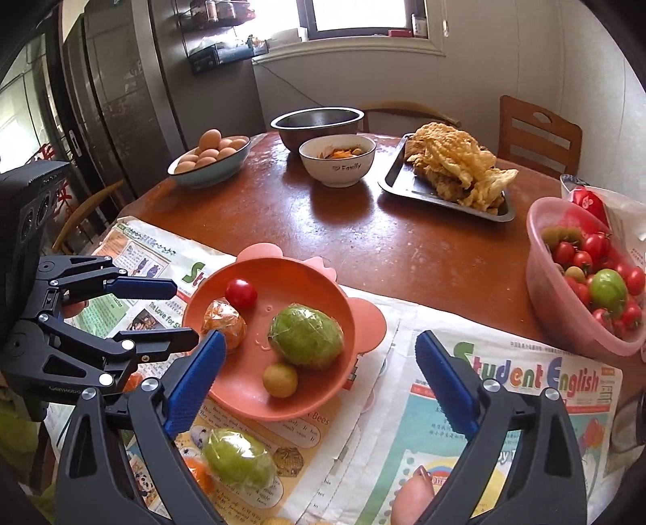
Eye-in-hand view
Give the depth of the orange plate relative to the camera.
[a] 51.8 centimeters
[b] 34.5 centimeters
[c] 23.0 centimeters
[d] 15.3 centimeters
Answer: [c]
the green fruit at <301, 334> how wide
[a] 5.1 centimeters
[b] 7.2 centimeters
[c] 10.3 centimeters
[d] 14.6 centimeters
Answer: [a]
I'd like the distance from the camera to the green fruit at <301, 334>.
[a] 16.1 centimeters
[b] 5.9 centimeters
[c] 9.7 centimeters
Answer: [a]
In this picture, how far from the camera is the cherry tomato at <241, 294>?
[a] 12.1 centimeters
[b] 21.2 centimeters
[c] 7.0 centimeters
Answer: [b]
